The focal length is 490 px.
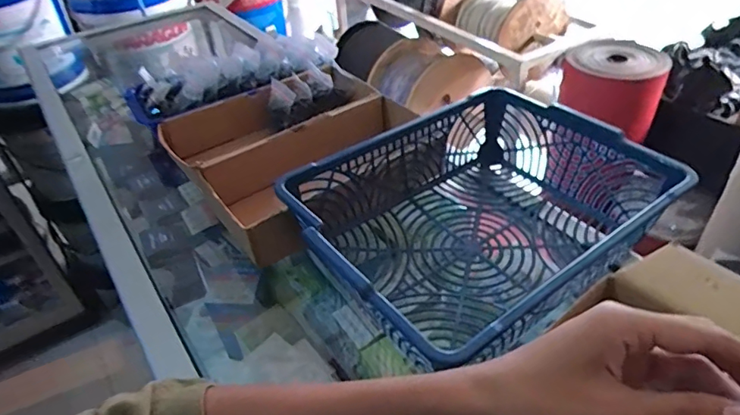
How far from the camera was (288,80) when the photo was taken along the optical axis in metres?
0.67

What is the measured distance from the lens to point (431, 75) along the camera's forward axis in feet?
5.28

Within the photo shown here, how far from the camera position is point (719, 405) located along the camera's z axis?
19.7 centimetres

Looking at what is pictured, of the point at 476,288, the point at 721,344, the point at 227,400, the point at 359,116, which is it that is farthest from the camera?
the point at 359,116

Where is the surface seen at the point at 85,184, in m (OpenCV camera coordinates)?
(-0.358, -0.029, 0.622)

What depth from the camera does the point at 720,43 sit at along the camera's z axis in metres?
1.68

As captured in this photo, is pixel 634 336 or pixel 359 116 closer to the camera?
pixel 634 336

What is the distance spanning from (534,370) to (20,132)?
5.194ft

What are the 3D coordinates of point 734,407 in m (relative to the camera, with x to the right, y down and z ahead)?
(0.143, 0.079, 0.194)

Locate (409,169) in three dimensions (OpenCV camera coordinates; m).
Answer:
(0.042, -0.041, 0.525)

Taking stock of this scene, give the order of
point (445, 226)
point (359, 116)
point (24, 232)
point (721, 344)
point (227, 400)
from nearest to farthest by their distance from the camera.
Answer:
point (721, 344)
point (227, 400)
point (445, 226)
point (359, 116)
point (24, 232)

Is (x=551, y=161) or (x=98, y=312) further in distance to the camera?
(x=98, y=312)

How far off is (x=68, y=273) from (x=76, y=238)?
386 millimetres

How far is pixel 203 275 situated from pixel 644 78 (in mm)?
1178

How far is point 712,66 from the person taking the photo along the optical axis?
1.37 meters

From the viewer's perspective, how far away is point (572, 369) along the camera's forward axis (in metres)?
0.22

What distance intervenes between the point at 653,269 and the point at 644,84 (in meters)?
1.13

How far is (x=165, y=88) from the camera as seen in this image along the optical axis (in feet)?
2.14

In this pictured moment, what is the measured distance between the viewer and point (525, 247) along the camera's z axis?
1.539ft

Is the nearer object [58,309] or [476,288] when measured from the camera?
[476,288]

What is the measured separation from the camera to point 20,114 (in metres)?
1.33

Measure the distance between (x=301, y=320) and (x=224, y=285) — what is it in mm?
128

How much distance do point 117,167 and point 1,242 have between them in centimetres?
112.6
